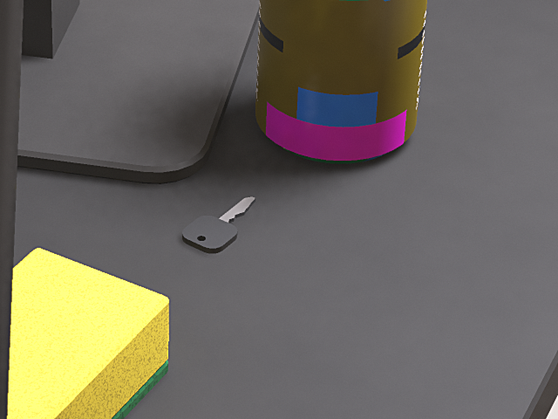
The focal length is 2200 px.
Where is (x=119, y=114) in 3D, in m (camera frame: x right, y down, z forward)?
(-0.076, -0.045, 1.058)

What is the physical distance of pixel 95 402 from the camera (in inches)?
34.08

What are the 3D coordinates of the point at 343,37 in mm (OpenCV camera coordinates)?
(29, -78, 1001)

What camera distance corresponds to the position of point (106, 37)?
111.5cm

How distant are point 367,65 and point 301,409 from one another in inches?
7.31

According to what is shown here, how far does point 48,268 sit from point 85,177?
129 mm

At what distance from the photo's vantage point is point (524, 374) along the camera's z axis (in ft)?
3.044

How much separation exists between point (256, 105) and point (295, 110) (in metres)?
0.036

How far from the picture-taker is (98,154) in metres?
1.030

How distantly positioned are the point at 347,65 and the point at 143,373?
19.4cm

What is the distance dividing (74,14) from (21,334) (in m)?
0.298

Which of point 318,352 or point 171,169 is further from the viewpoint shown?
point 171,169

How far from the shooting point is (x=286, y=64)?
102.1cm

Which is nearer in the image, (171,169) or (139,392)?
(139,392)

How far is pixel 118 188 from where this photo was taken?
3.365 feet

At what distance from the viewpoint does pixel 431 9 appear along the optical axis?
3.836 feet

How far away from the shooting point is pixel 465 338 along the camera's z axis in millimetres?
946

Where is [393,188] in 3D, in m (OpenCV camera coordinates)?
(0.054, -0.010, 1.035)

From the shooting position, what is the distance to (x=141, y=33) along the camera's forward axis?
1.119 meters

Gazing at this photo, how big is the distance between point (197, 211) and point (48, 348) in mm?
164

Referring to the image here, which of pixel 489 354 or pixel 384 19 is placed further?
pixel 384 19
